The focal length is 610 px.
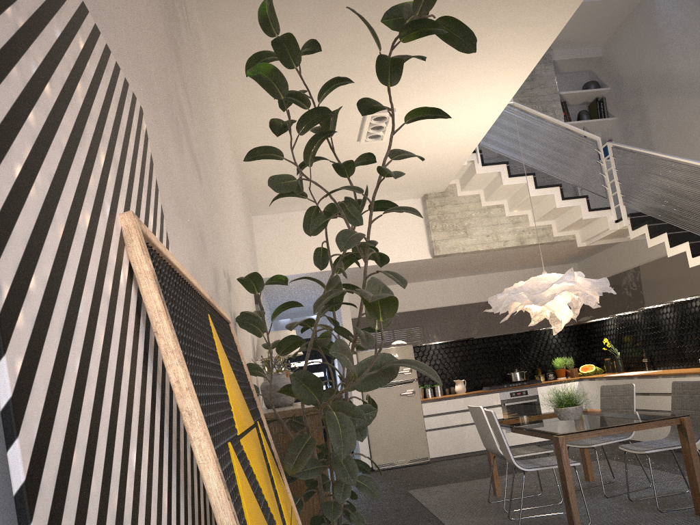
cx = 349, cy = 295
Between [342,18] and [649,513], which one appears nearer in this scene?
[342,18]

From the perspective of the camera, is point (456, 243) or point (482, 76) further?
point (456, 243)

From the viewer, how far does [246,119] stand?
5.06 m

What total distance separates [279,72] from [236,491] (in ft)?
6.82

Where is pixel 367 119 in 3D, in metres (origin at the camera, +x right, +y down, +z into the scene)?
(0.15, -1.54, 5.29)

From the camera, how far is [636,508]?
472cm

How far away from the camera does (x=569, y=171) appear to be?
7.08 m

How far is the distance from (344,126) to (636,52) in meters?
4.68

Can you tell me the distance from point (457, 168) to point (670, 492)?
3.95 m

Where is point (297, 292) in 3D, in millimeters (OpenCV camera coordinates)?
(-787, -54, 9114)

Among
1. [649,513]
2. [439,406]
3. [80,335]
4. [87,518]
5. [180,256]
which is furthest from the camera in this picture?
[439,406]

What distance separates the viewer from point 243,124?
5.13m

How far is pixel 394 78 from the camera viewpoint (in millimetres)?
2394

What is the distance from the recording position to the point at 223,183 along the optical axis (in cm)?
386

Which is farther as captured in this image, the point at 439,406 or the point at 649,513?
the point at 439,406

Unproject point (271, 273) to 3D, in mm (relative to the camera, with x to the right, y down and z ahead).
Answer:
(-1002, -288, 7680)

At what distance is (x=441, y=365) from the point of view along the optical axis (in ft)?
31.4

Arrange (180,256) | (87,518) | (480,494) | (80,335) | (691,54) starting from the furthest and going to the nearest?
(691,54) > (480,494) > (180,256) > (80,335) > (87,518)

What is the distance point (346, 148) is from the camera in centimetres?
597

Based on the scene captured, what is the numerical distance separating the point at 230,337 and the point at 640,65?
751cm

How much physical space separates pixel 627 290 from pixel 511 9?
5.12m

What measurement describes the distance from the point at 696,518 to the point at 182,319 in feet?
14.4

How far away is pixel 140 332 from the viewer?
982mm
